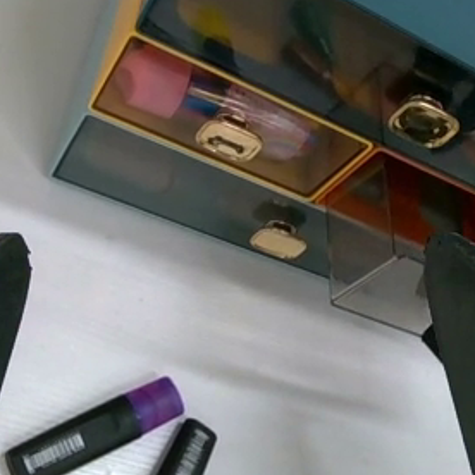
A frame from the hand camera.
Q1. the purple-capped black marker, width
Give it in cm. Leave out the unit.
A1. 2.4

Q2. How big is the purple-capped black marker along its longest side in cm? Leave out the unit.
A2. 10.5

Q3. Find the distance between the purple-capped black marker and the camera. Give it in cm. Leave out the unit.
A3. 39.2

